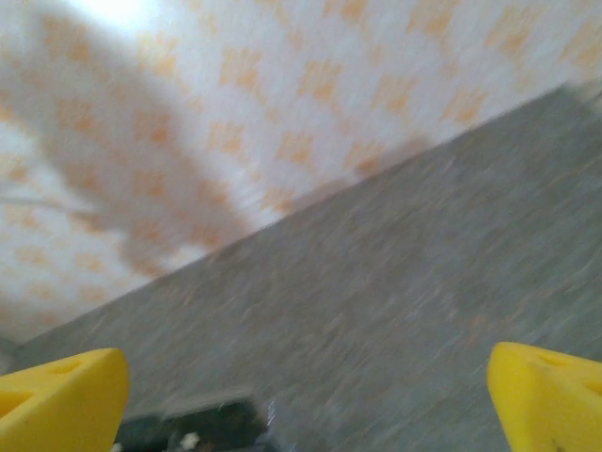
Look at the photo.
[request] what depth is pixel x=57, y=21 at
[millimetres] No need to be exact. Leave out the unit.
[reply] 388
[request] With pixel x=95, y=384 as zero, what's the depth of pixel x=47, y=173, in millimetres? No need to be exact. Leave out the unit.
[reply] 436
[request] Quick one: pixel x=101, y=319 or pixel x=341, y=340, which is farther out from the camera?
[reply] pixel x=101, y=319
